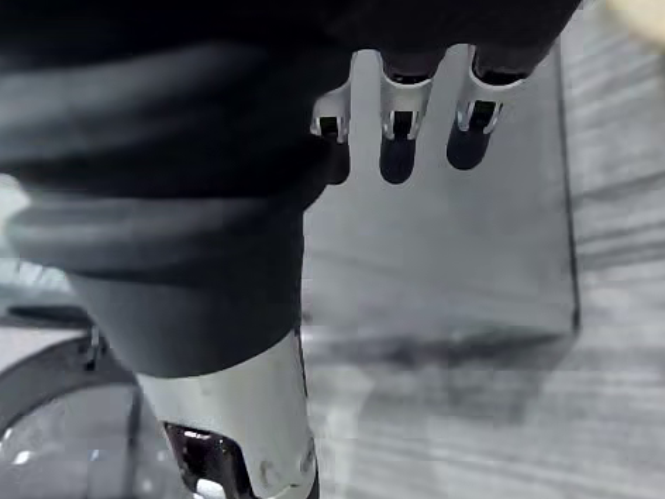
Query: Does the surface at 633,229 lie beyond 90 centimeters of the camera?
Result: no
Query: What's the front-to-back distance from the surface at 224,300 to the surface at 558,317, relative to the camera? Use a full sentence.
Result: How much farther the surface at 558,317 is than the surface at 224,300 from the camera: 48.3 centimeters.
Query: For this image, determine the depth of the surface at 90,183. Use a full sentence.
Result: The surface at 90,183 is at a depth of 6.3 centimeters.
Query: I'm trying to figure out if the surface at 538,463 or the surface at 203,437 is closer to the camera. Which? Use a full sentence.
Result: Looking at the surface at 538,463 and the surface at 203,437, the camera sits closer to the surface at 203,437.
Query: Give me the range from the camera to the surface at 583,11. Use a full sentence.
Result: The range from the camera to the surface at 583,11 is 63.2 centimeters.
